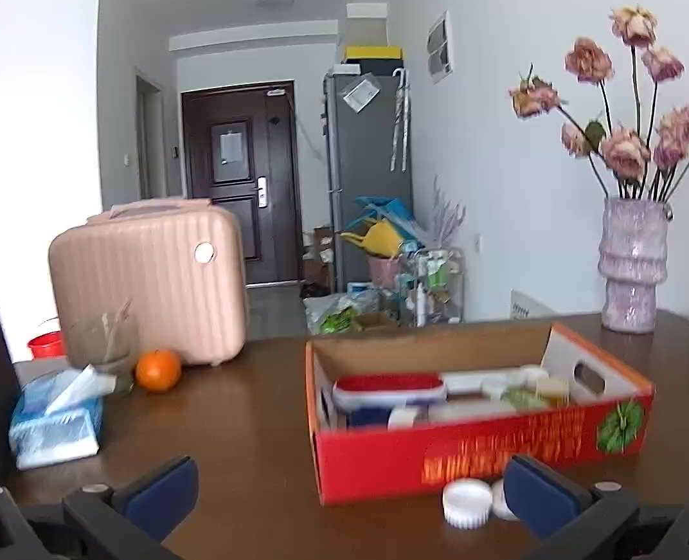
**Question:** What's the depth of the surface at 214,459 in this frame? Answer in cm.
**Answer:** 44.7 centimetres, roughly.

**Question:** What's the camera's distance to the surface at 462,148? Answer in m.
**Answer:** I'd estimate 2.246 metres.

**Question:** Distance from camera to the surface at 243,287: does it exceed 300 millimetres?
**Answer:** yes

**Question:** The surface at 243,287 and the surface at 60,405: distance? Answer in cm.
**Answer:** Approximately 33.6 centimetres.

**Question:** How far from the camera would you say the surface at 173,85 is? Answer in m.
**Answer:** The depth is 4.421 metres.

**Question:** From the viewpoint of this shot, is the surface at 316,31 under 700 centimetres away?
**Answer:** yes

